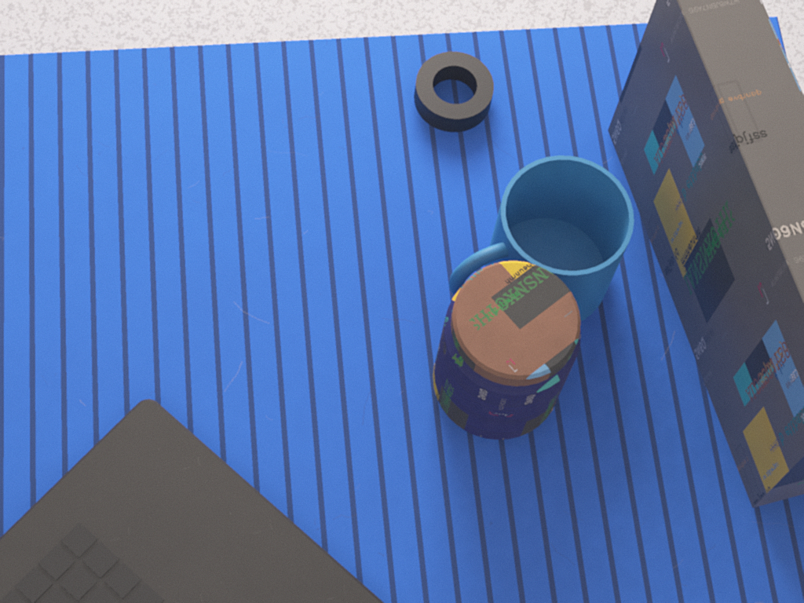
<question>What depth would a depth sensor at the camera report for the spot at pixel [423, 277]?</question>
<answer>104.2cm</answer>
<question>How far from the mug at [560, 227] is the jar at [506, 349]?</question>
<answer>18.1cm</answer>
<question>What's the range from the camera to the mug at [560, 227]?</question>
<answer>106.0cm</answer>
<question>How far do you reckon the spot at pixel [458, 351] is from the spot at pixel [491, 220]?</question>
<answer>17.4cm</answer>
